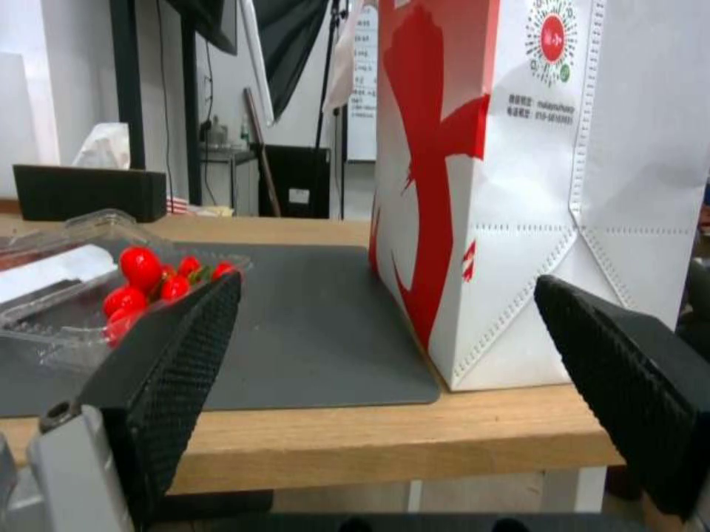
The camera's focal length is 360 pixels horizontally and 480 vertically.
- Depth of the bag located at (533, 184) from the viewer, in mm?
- 249 millimeters
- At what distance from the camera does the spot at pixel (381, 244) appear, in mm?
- 425 millimeters
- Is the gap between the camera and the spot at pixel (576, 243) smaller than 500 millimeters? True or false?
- True
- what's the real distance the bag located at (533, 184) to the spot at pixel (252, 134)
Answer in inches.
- 107.9 inches
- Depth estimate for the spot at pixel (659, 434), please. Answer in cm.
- 7.5 centimeters
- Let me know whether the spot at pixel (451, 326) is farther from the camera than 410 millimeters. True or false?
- False
